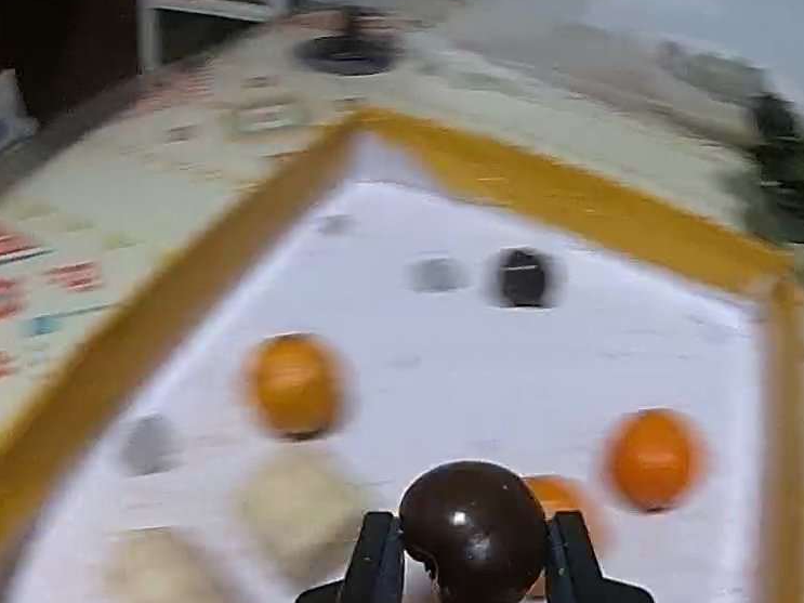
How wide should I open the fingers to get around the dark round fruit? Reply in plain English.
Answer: Just about 2.5 cm.
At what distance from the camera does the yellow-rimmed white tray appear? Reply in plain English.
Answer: 25.0 cm.
